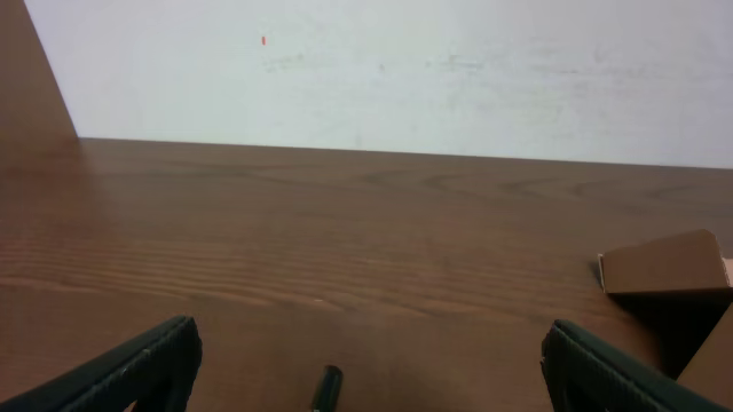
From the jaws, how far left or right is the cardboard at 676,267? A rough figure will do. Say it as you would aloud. two hundred fourteen millimetres to the right
